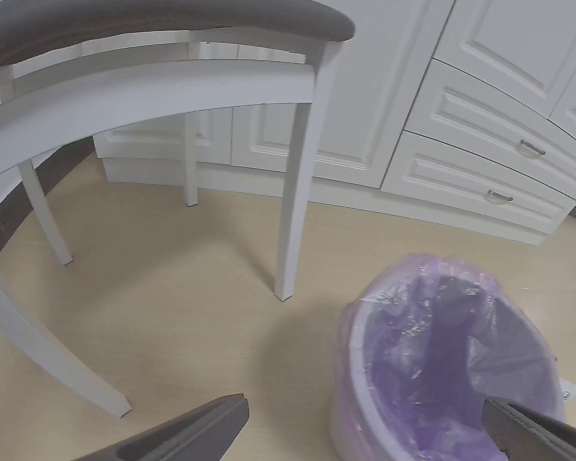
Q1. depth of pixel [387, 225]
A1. The camera is 72.0 cm from pixel [387, 225].

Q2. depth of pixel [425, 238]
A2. The camera is 69.3 cm from pixel [425, 238].

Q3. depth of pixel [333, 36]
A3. The camera is 20.4 cm from pixel [333, 36].

